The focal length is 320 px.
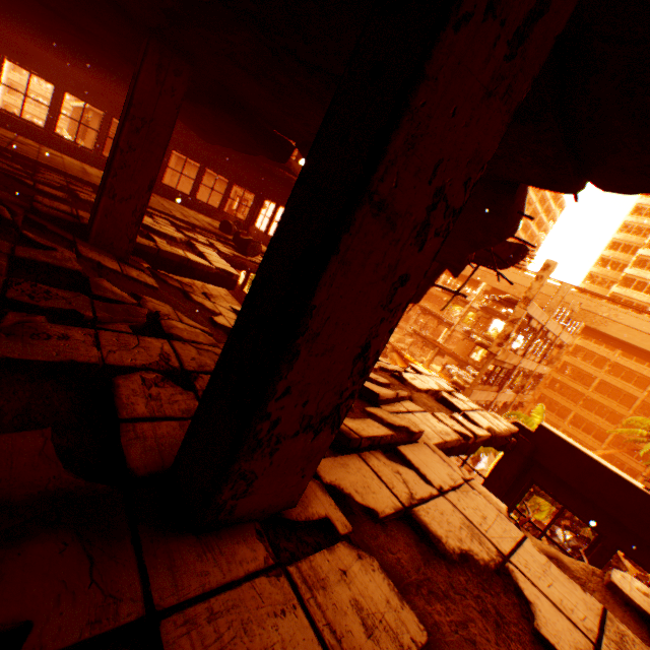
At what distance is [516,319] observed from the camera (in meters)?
18.6

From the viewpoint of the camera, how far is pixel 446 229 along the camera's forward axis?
4.75 feet

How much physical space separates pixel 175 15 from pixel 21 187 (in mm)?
4139

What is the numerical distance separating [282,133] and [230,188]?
1059 cm

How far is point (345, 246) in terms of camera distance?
1151 mm

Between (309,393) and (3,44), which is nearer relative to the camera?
(309,393)

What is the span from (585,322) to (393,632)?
44.4m

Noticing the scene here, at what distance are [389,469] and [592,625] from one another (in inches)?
59.1

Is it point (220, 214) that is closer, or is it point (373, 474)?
point (373, 474)

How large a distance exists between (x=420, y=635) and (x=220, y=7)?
15.2ft

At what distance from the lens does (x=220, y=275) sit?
6535mm

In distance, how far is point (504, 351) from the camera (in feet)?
64.9

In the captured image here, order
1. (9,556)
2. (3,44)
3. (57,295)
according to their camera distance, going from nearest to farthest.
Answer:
(9,556), (57,295), (3,44)

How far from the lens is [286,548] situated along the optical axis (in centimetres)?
163

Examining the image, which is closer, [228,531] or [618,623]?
[228,531]

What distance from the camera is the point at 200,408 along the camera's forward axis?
157 centimetres

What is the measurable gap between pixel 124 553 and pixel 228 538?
0.42 m

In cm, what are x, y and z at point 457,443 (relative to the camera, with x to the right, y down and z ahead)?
(169, 151, 416)

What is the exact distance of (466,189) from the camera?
1400mm

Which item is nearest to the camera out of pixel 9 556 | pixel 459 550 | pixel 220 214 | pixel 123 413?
pixel 9 556

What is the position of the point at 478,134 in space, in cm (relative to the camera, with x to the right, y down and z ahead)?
(61, -75, 128)

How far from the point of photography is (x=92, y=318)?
2.69m

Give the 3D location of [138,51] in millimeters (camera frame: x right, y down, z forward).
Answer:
(-3011, -4421, 5250)
